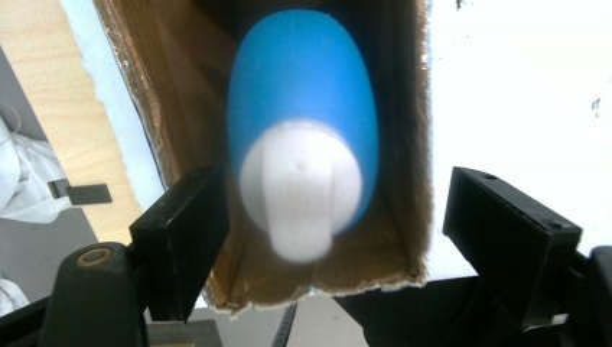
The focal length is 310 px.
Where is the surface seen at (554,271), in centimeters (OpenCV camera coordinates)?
(5.4, 2.1, 6.7)

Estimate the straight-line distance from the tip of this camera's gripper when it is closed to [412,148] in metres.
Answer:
0.034

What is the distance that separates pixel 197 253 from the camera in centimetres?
8.0

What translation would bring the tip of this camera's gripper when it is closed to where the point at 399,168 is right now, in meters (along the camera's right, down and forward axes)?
(0.030, -0.010, 0.019)

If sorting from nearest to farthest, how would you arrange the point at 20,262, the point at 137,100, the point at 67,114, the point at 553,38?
the point at 137,100
the point at 553,38
the point at 67,114
the point at 20,262

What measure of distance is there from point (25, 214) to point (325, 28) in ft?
4.370

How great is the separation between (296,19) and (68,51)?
0.882 ft

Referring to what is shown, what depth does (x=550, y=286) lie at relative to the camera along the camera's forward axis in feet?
0.225

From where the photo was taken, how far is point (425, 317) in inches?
18.00

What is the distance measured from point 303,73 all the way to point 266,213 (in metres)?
0.040

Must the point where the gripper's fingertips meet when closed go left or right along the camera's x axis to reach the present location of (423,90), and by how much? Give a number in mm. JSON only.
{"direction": "right", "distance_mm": 28}

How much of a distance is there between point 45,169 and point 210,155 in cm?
112.2

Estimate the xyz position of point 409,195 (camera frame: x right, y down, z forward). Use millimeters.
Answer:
(41, 9, 125)

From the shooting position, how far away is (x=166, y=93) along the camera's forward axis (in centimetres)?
12.0

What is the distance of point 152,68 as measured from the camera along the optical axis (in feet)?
0.366

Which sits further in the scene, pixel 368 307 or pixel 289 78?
pixel 368 307

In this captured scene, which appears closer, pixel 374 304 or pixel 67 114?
pixel 67 114

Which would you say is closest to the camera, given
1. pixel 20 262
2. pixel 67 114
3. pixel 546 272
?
pixel 546 272

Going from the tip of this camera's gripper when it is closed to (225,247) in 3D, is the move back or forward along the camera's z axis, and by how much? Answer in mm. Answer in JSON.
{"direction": "forward", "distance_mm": 37}

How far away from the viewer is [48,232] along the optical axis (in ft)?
3.523

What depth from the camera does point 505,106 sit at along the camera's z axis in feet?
0.852

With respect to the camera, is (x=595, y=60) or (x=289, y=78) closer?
(x=289, y=78)

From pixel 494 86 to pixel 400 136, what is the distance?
0.182 metres

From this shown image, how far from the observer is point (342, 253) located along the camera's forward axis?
14.5 cm

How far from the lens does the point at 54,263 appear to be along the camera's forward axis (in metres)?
1.123

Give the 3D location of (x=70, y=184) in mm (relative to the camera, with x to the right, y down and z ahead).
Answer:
(-259, 11, 340)

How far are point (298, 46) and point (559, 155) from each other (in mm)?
287
